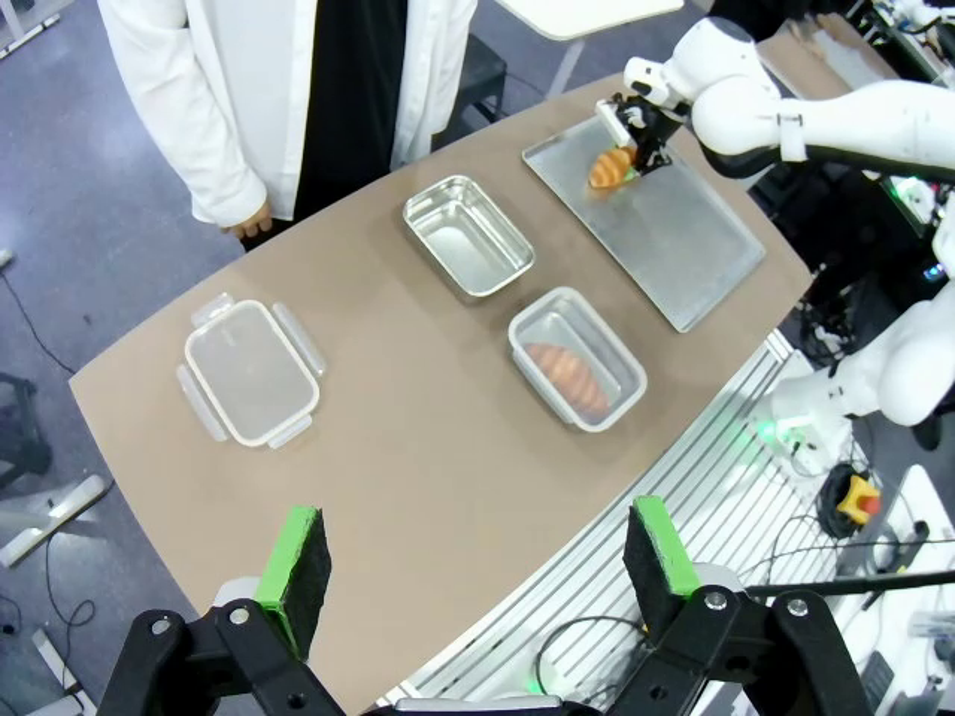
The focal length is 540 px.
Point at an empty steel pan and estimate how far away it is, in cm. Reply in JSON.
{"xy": [466, 237], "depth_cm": 80.8}
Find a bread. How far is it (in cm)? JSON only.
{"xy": [611, 167], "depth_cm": 86.7}
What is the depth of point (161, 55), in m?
0.470
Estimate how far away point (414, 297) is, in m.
0.762
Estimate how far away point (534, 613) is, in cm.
78.6
